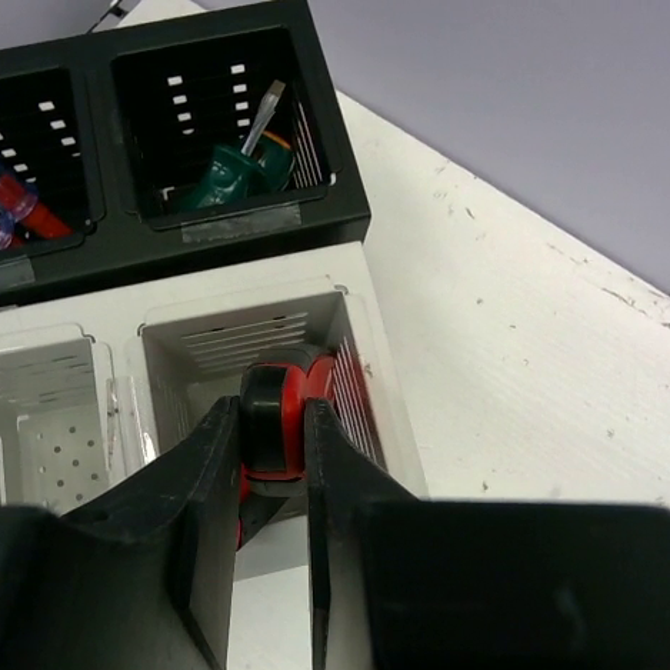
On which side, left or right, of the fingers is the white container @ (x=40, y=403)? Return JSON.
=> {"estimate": "left"}
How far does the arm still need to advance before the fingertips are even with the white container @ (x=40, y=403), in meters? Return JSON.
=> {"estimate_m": 0.072}
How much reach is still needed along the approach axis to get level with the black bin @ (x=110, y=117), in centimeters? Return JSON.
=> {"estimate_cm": 12.7}
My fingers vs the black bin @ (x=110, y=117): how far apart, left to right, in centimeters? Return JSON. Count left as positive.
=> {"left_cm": 6.6}
